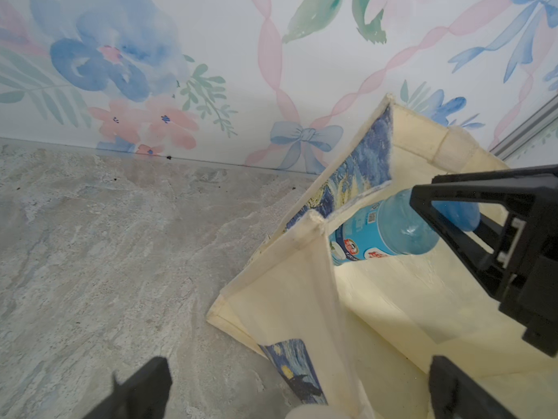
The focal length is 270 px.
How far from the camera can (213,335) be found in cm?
34.9

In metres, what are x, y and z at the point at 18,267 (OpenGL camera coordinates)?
(-0.287, -0.060, -0.326)

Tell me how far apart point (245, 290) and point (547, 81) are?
708mm

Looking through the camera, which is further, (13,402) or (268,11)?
(268,11)

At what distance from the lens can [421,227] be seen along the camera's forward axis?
0.650ft

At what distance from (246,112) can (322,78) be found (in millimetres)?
132

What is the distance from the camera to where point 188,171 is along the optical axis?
468mm

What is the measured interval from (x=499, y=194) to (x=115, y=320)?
1.243 ft

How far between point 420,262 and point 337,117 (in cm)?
28.1

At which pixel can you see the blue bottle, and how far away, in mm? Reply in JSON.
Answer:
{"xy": [384, 227], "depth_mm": 216}

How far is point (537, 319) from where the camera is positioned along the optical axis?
0.375 ft

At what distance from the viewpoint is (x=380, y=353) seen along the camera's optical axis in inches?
15.95

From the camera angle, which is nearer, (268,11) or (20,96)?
(268,11)

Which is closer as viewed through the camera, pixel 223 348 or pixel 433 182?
pixel 433 182

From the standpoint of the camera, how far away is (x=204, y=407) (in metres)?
0.308

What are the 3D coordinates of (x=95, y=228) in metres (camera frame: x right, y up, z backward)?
(-0.236, -0.023, -0.374)

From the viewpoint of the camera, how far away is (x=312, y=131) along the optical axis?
511 mm

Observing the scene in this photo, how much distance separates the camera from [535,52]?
454 millimetres
